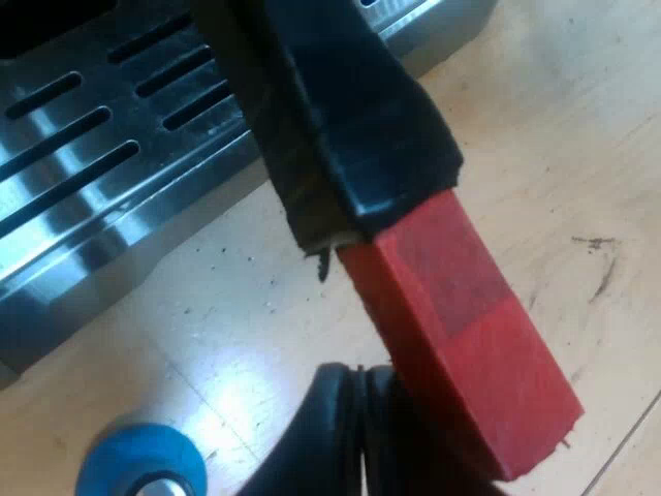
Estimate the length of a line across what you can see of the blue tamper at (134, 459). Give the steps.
Real span ≈ 4.7 cm
Endpoints: (84, 459), (203, 459)
Apparent span = 203 - 84 = 119 px
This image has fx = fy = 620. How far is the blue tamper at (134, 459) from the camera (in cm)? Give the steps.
Distance from the camera = focal length × real span / apparent span = 620 × 4.7 / 119 = 24.5 cm
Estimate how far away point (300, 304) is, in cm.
30.7
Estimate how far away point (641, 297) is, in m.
0.396
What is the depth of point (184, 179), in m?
0.242
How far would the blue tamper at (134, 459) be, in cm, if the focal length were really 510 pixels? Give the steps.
Distance from the camera = focal length × real span / apparent span = 510 × 4.7 / 119 = 20.1 cm
